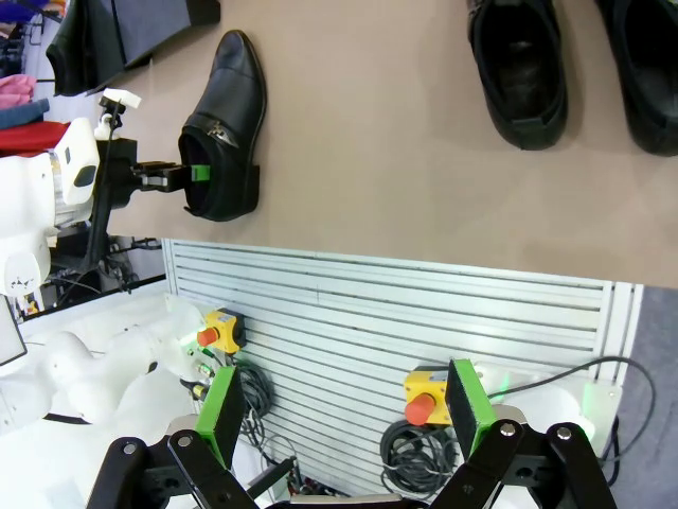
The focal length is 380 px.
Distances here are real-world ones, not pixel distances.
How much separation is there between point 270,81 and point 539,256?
1.321 ft

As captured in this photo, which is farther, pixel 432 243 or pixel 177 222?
pixel 177 222

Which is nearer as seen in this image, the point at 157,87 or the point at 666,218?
the point at 666,218

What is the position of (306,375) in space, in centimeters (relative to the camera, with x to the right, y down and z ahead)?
(-6.9, 23.7, 77.8)

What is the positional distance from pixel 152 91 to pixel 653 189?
80.4 cm

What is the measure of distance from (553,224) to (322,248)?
28.4 centimetres

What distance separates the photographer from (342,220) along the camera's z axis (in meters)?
0.473

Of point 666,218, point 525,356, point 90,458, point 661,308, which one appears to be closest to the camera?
point 666,218

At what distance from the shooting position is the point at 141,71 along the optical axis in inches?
25.75

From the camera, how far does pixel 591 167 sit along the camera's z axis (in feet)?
0.991

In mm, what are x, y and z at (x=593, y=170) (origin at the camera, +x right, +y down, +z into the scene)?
(240, -87, 301)

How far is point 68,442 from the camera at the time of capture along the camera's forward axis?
2.409 ft

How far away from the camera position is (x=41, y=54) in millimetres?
3424

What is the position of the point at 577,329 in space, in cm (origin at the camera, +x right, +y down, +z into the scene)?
(33.1, 9.3, 45.9)

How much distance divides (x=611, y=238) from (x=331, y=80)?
1.181 ft

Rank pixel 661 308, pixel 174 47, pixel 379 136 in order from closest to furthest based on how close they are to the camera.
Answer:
pixel 379 136, pixel 174 47, pixel 661 308

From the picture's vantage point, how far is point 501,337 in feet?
1.728

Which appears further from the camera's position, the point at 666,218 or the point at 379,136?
the point at 379,136

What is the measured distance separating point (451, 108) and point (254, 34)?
312mm

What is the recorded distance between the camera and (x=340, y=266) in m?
0.662

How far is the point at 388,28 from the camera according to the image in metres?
0.376

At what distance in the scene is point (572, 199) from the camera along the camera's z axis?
0.320m

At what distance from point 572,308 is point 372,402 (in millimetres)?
405
